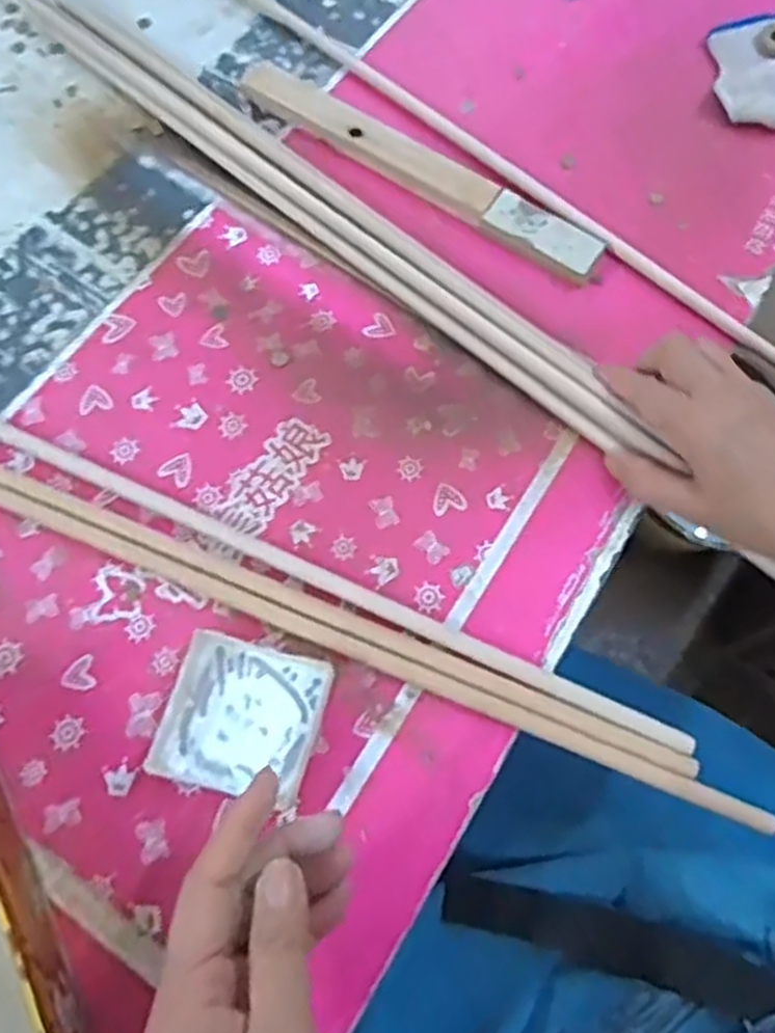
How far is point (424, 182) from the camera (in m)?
0.565
